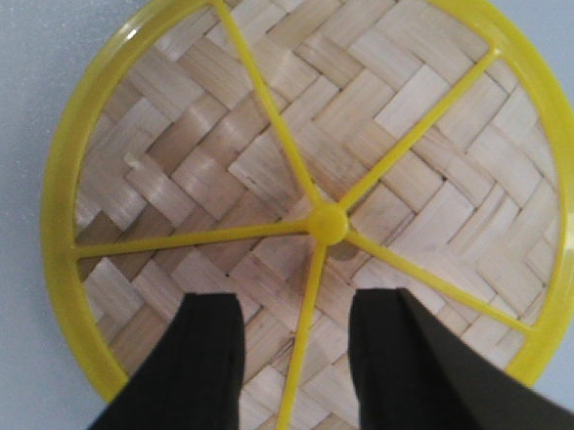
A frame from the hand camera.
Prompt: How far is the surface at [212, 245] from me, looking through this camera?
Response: 17.7 cm

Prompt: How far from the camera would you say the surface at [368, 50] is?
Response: 18.3 cm

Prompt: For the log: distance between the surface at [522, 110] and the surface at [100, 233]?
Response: 17.2 cm

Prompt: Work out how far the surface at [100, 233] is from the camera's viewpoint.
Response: 18.6 cm

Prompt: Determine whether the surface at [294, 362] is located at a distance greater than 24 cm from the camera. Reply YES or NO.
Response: NO

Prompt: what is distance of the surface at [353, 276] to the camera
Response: 17.6 cm

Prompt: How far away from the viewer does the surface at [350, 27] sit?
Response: 18.4 cm

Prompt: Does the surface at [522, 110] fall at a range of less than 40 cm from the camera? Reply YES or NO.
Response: YES

